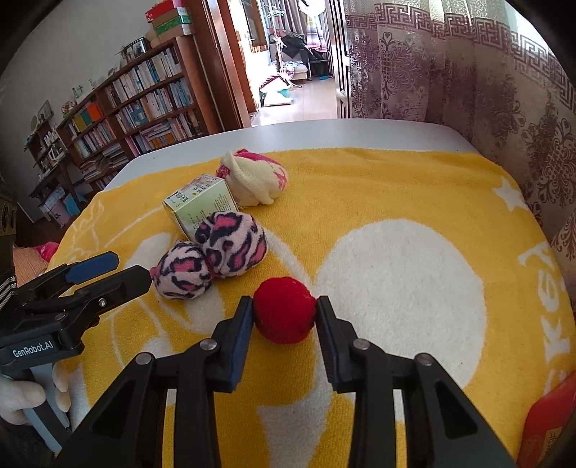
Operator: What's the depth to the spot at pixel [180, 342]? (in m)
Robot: 0.137
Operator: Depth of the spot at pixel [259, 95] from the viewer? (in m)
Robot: 2.476
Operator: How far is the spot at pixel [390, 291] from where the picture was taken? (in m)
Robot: 0.137
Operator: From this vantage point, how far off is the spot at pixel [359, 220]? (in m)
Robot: 0.183
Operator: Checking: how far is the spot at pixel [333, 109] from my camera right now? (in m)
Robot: 2.170
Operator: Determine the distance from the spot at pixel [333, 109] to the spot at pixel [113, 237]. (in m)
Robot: 2.623
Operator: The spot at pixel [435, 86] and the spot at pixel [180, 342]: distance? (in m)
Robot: 0.555
